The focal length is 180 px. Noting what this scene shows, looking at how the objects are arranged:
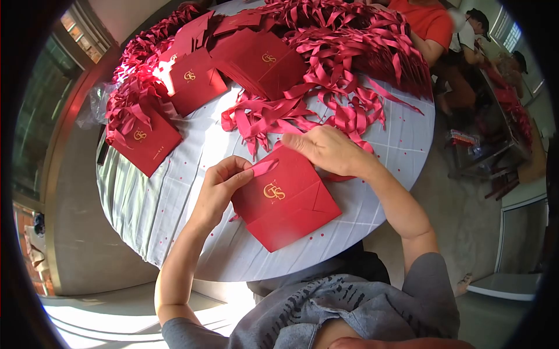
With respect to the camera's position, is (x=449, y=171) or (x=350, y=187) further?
(x=449, y=171)

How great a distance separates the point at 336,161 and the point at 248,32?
39.7 cm

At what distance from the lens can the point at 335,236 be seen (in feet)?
0.975

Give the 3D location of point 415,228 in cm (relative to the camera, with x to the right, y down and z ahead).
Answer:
(22.8, 9.1, 25.2)

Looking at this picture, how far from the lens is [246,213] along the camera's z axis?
28.2cm

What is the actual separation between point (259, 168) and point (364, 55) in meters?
0.364

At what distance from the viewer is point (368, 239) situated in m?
0.994

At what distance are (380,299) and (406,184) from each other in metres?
0.235

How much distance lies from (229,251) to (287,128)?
265 mm

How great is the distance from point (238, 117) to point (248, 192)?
17.1cm

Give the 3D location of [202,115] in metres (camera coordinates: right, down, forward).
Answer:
(-0.208, -0.151, 0.388)

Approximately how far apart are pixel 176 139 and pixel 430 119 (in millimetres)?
652

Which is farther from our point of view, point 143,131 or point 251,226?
point 143,131

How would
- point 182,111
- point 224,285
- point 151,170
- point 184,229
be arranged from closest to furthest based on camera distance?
point 184,229, point 151,170, point 182,111, point 224,285

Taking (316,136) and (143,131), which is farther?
(143,131)

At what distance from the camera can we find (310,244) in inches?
11.61

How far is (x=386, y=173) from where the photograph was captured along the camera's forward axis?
0.753 ft

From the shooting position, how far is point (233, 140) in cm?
35.9

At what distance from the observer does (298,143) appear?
0.228 meters

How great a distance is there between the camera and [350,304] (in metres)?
0.213

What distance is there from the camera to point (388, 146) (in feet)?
1.109

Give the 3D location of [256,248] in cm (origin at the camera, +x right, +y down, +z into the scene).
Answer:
(-5.4, 12.7, 30.0)

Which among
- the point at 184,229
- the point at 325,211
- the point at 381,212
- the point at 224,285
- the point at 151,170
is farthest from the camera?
the point at 224,285
